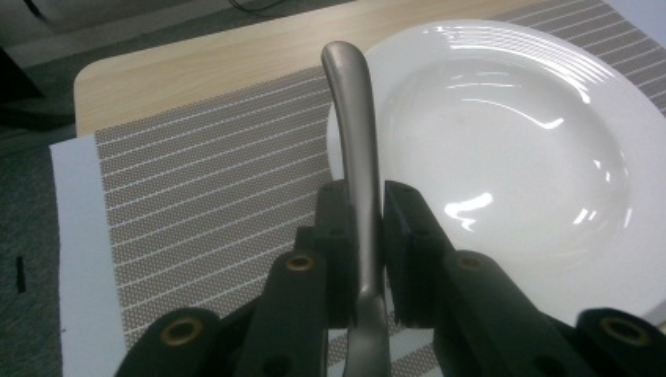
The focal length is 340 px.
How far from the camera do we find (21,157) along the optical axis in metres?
0.93

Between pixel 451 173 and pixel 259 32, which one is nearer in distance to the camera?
pixel 451 173

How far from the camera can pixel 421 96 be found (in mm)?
239

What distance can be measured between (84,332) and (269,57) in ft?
0.79

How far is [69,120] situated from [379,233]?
3.795 feet

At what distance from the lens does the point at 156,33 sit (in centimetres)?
111.2

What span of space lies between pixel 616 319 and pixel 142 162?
9.69 inches

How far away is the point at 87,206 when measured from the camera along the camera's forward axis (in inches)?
8.33

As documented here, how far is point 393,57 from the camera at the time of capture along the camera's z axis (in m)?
0.23

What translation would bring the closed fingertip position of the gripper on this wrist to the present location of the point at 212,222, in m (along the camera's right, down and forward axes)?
(-0.083, 0.013, 0.095)

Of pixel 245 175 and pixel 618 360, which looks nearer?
pixel 618 360

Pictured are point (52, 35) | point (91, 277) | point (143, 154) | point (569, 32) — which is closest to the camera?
point (91, 277)

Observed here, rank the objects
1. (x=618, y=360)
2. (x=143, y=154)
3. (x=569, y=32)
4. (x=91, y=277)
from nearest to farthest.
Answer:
(x=618, y=360)
(x=91, y=277)
(x=143, y=154)
(x=569, y=32)

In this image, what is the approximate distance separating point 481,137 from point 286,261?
20.5 cm

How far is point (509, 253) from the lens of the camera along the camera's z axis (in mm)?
195

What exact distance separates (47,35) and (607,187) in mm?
1491

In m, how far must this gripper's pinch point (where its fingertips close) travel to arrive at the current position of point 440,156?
0.13

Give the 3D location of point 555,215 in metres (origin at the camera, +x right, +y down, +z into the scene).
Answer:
(0.137, 0.017, 0.209)

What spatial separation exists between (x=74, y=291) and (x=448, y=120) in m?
0.26

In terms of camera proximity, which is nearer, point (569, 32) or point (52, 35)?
point (569, 32)

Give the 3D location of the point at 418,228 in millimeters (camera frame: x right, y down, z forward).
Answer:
(19, 9, 75)

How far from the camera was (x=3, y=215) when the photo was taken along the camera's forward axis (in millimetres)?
857

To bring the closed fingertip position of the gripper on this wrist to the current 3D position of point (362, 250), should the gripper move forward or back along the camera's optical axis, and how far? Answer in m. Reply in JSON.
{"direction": "back", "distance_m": 0.025}

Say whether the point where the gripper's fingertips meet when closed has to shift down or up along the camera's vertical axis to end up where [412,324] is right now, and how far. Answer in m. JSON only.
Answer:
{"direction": "down", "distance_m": 0.024}

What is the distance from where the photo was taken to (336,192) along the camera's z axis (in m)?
0.09

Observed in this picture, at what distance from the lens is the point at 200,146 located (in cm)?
23.2

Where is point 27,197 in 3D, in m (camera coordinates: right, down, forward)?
(-0.796, 0.022, 0.880)
